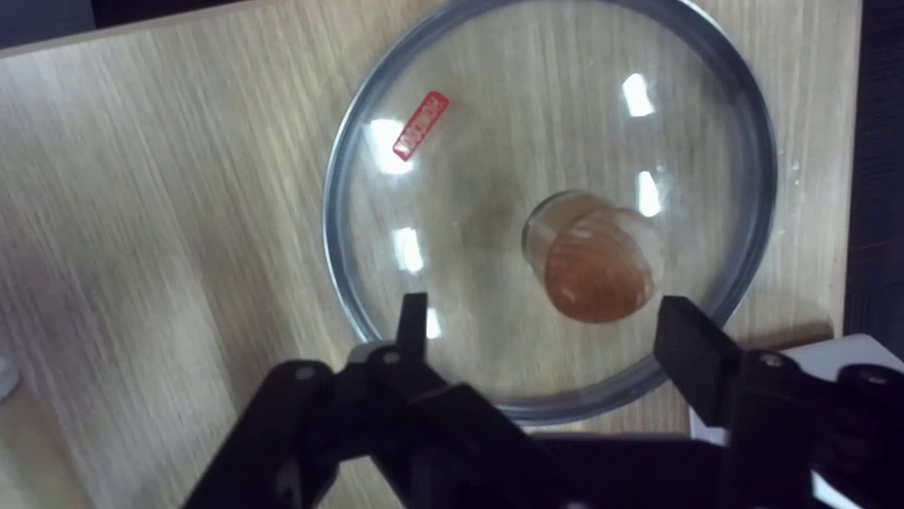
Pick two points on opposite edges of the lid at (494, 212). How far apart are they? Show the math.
Real size ≈ 18.3 cm
Edge pixels: (324, 212), (771, 212)
Apparent size = 771 - 324 = 447 px
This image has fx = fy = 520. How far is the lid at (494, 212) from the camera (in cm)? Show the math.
Depth = focal length × real size / apparent size = 520 × 18.3 / 447 = 21.3 cm
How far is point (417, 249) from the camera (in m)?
0.208
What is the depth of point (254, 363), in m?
0.215
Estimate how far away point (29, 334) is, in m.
0.201
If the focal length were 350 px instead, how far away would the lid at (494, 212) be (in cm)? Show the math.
Depth = focal length × real size / apparent size = 350 × 18.3 / 447 = 14.3 cm
